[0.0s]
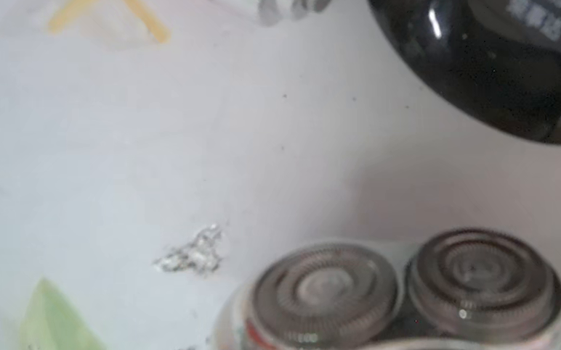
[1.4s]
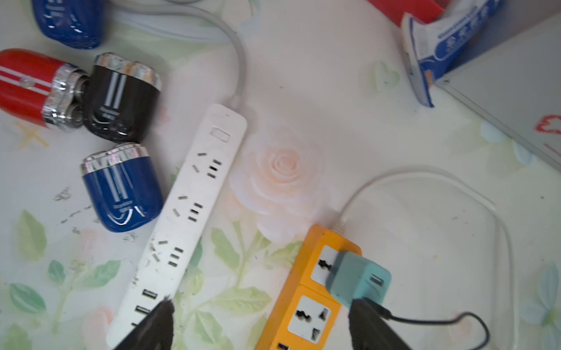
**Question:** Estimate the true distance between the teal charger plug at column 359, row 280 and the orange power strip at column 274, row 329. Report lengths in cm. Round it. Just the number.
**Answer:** 10

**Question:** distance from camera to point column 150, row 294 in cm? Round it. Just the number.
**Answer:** 19

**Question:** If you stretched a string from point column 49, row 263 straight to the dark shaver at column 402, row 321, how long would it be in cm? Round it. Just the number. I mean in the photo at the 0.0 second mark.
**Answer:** 9

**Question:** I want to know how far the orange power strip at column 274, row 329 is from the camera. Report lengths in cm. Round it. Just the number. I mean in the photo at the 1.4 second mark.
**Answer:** 22

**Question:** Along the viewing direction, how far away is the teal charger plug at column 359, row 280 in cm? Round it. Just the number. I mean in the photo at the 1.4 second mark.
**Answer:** 18

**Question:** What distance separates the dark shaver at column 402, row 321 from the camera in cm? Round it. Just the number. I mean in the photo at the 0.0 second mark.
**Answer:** 7

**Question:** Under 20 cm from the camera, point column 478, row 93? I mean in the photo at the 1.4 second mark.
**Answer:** nope

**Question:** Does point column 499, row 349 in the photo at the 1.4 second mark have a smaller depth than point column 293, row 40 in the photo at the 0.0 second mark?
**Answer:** nope

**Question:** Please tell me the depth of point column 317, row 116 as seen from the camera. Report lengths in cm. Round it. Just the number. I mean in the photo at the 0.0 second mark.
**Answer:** 11

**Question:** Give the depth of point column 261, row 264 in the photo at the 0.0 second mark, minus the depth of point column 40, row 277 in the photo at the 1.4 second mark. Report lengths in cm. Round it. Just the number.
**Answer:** -7

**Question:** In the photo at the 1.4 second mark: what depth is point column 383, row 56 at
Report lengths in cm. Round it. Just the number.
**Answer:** 29

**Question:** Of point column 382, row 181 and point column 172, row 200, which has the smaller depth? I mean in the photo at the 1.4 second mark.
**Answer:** point column 172, row 200

